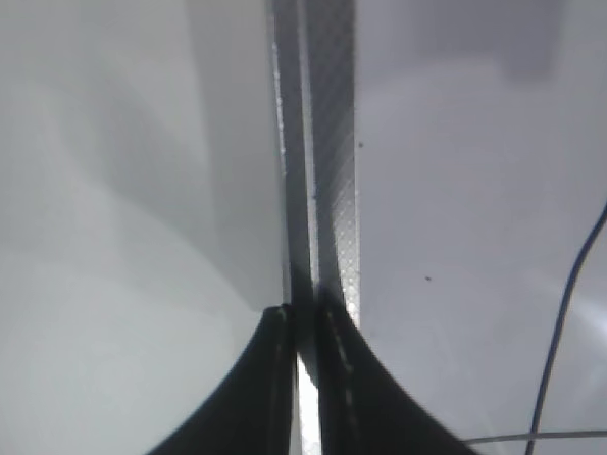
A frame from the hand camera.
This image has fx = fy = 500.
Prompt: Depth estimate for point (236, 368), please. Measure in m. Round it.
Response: About 0.09 meters.

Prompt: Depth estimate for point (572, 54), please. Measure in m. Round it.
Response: About 0.13 meters.

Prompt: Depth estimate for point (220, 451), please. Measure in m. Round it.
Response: About 0.07 meters.

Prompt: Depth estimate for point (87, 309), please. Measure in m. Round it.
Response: About 0.15 meters.

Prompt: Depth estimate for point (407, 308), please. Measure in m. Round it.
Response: About 0.15 meters.

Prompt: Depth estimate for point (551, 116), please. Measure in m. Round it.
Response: About 0.13 meters.

